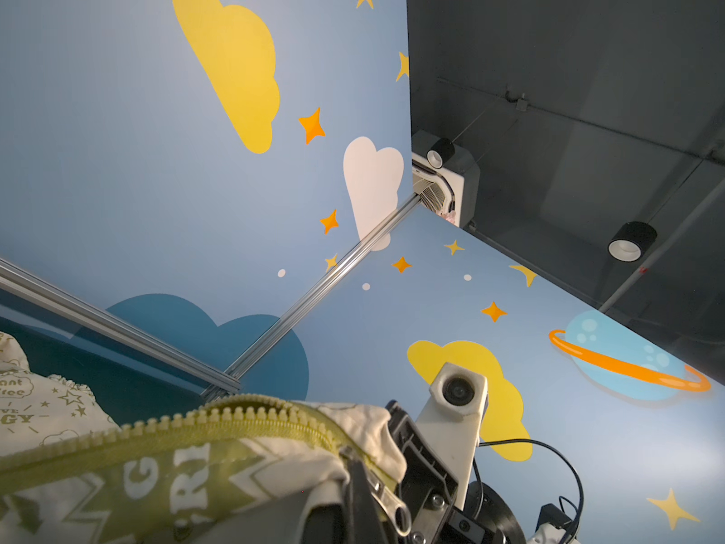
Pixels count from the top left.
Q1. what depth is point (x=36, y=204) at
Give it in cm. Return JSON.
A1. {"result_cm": 41.3}

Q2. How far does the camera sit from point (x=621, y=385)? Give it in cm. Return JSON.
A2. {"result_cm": 73.6}

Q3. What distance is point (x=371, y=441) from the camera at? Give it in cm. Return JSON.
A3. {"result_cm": 11.9}

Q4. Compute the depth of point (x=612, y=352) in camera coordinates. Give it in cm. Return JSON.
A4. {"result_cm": 77.5}

